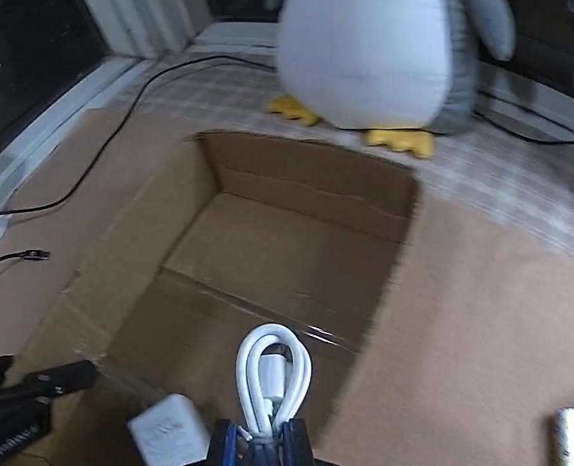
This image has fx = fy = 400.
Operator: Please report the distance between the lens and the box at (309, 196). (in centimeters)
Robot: 28.2 cm.
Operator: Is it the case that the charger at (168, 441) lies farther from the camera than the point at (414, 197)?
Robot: No.
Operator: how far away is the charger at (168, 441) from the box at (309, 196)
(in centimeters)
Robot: 18.4 cm.
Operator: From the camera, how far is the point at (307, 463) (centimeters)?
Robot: 8.3 cm.
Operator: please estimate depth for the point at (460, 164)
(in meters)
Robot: 0.318 m.
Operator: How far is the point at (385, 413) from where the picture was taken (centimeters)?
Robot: 20.3 cm.
